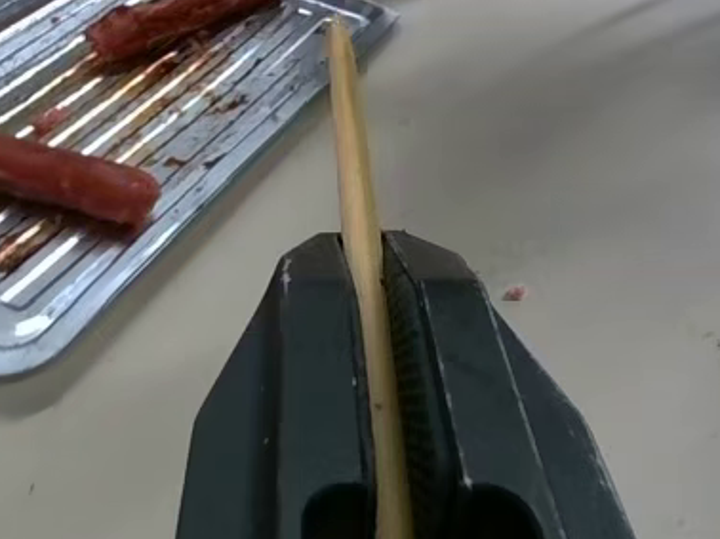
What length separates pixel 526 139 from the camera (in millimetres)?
256

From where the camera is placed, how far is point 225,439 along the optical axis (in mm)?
65

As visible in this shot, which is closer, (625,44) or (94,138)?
(94,138)

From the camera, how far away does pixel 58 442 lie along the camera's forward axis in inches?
6.28

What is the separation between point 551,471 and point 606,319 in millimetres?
144

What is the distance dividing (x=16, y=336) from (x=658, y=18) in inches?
11.66

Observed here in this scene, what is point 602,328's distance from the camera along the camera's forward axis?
7.75 inches

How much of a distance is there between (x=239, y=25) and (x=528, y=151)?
132 millimetres

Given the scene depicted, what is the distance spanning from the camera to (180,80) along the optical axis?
0.875ft

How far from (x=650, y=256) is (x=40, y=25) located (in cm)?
24.4

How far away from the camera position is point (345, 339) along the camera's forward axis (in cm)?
7.2

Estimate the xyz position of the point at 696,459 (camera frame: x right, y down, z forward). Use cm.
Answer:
(7.3, 4.1, 17.0)

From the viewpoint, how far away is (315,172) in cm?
23.5

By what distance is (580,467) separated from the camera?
0.065 metres

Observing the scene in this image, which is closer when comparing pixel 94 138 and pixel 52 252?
pixel 52 252

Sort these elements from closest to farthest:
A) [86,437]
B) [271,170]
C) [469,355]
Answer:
[469,355] < [86,437] < [271,170]

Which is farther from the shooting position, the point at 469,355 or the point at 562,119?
the point at 562,119

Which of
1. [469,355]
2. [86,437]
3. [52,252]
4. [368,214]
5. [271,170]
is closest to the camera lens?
[469,355]

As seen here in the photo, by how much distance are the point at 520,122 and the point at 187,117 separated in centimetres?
11.6

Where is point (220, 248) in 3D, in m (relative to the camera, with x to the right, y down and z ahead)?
(-0.040, -0.006, 0.207)

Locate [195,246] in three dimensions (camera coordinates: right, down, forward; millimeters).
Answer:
(-47, -6, 206)

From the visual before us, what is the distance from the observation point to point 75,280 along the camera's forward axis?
0.188 m

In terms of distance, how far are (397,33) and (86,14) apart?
130 mm
